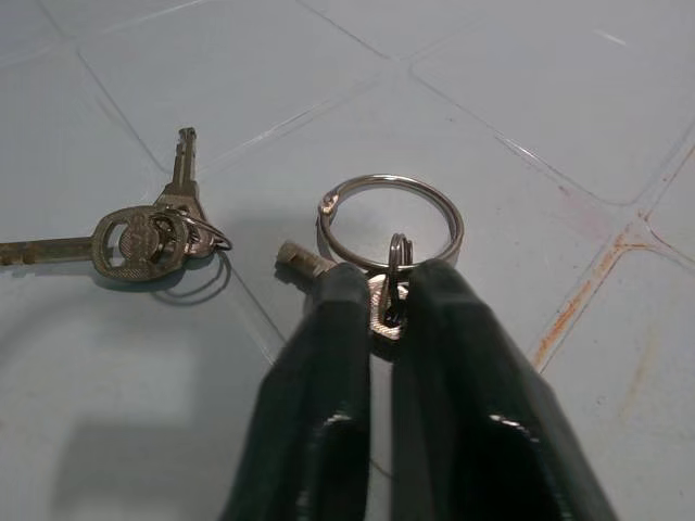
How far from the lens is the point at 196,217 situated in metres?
0.119

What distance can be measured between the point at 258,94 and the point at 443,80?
0.244 ft

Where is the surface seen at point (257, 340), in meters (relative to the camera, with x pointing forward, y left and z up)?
(0.105, 0.021, -0.021)

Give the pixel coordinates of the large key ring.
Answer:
(393,221)

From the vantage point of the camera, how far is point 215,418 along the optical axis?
94 mm

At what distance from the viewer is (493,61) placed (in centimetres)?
19.1

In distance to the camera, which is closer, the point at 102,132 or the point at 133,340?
the point at 133,340

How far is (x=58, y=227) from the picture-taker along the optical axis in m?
0.119

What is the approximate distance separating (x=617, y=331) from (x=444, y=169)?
0.227 feet

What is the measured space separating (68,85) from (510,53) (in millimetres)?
182

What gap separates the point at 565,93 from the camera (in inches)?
6.96

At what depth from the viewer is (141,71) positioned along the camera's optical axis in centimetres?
17.2

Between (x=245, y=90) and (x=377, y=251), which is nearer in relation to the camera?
(x=377, y=251)

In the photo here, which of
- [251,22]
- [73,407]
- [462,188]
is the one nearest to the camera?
[73,407]

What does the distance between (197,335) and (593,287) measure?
0.104 meters

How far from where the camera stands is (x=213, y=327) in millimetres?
107

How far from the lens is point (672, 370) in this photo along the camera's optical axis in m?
0.105

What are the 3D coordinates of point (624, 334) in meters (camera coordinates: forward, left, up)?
(0.111, -0.070, -0.020)
